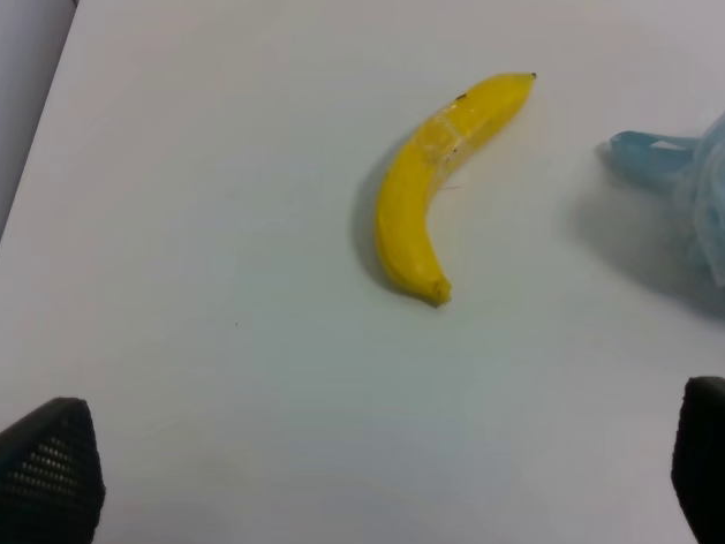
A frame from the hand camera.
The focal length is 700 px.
(1) What's the camera depth reading for point (x=478, y=516)?
Solution: Approximately 34.3 centimeters.
(2) What's the camera depth reading for point (x=526, y=335)?
Solution: Approximately 39.2 centimeters.
(3) What's the camera depth reading for point (x=68, y=442)?
Solution: Approximately 10.9 centimeters.
(4) What's the camera depth reading for point (x=715, y=60)?
Solution: Approximately 49.3 centimeters.
(5) What's the camera depth reading for point (x=424, y=74)?
Solution: Approximately 50.8 centimeters.
(6) What's the camera depth reading for point (x=226, y=465)?
Solution: Approximately 36.7 centimeters.
(7) Determine the distance from point (x=424, y=74) to point (x=526, y=335).
Solution: Approximately 21.7 centimeters.
